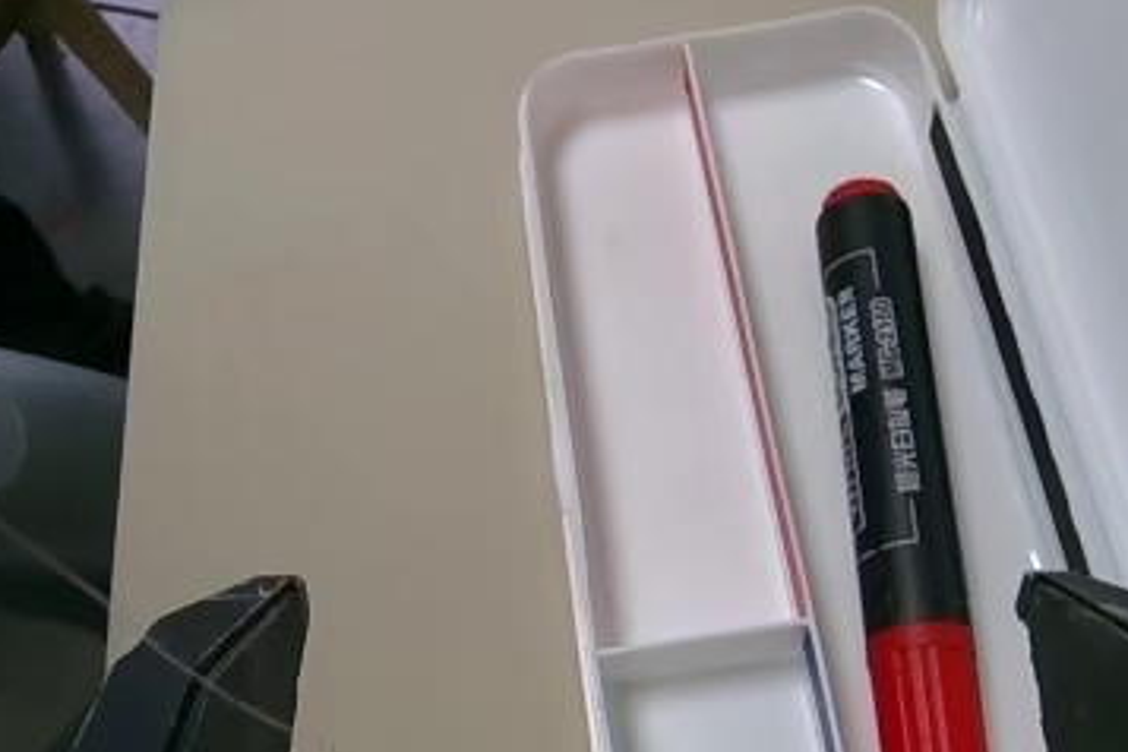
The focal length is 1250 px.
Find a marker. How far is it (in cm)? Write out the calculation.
Position in the image: (892, 440)
Edge pixels: (853, 513), (953, 500)
Size in pixels = sqrt((953 - 853)^2 + (513 - 500)^2) = 101 px
Actual size ≈ 1.7 cm
Depth = focal length * actual size / size in pixels = 1250 * 1.7 / 101 = 21.0 cm
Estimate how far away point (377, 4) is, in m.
0.30
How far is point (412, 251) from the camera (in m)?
0.27
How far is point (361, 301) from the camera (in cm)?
26.1
